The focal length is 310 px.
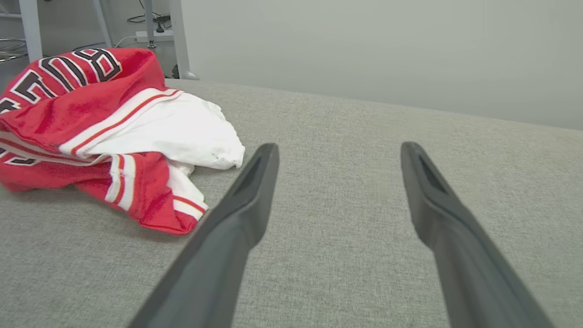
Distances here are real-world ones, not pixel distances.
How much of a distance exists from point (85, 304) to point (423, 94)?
653 mm

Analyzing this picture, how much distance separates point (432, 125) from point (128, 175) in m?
0.346

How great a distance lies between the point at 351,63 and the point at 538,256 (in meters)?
0.514

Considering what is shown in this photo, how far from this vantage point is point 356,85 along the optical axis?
675 mm

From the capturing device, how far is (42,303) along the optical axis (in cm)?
21.1

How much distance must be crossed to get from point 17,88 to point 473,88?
0.714 m

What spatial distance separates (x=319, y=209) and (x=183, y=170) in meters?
0.124

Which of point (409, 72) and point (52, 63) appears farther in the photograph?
point (409, 72)

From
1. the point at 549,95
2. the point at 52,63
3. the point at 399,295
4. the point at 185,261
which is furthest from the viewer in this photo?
the point at 549,95

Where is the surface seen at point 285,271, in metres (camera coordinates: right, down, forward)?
(-0.003, 0.075, 0.226)

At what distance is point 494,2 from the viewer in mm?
501

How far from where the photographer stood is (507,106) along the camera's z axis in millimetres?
616

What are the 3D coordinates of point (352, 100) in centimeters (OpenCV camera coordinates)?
(9.3, -9.7, 45.3)

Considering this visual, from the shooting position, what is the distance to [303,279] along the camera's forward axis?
0.726 ft

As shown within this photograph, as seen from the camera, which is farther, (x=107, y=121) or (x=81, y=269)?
(x=107, y=121)

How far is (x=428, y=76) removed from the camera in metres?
0.621

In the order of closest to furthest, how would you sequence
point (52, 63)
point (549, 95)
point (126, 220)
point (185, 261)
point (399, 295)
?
point (185, 261) < point (399, 295) < point (126, 220) < point (52, 63) < point (549, 95)

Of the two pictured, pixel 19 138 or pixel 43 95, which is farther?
pixel 43 95

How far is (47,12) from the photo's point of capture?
194.3 centimetres

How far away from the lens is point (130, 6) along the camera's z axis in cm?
210.6

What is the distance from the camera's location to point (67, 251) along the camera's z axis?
238 millimetres

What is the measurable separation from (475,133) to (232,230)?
40.1 centimetres

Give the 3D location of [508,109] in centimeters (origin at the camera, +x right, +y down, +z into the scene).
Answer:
(47.9, -11.8, 62.1)
